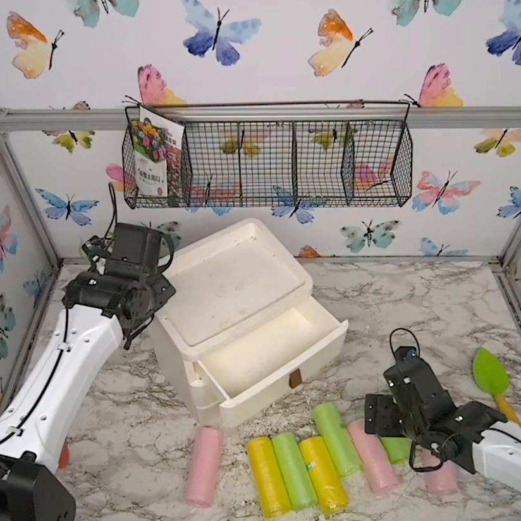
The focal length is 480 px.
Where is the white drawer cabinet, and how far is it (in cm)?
(241, 316), 81.2 cm
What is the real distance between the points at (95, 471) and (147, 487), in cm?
10.7
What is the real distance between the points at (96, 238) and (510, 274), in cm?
106.7
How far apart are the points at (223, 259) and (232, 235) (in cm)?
4.9
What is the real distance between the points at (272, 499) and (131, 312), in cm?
44.7
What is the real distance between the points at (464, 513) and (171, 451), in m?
0.543
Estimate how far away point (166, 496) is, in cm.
85.8
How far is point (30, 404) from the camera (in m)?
0.462
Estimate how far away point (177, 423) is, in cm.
94.9
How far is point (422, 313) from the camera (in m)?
1.132
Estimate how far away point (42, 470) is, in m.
0.418
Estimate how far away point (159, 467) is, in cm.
89.1
